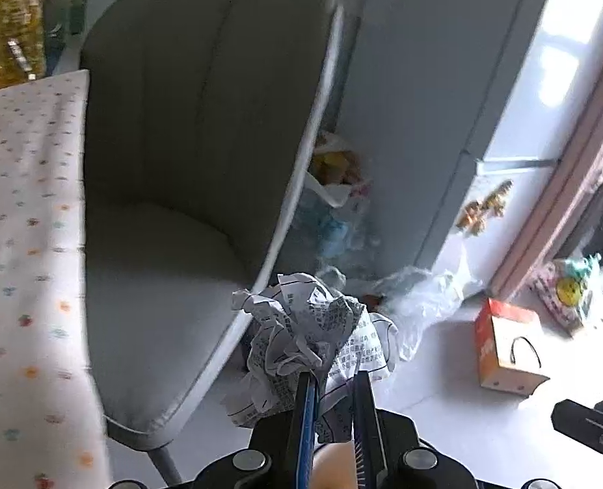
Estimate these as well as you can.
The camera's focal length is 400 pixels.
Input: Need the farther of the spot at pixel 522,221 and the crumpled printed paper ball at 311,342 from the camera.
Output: the spot at pixel 522,221
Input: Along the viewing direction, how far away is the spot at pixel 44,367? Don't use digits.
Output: sixteen centimetres
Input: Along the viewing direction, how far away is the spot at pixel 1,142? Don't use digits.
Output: thirty centimetres
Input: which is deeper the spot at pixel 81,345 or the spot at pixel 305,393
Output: the spot at pixel 81,345
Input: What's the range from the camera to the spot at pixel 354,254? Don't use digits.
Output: one hundred six centimetres
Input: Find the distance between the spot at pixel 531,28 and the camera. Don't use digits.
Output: fifty-nine centimetres
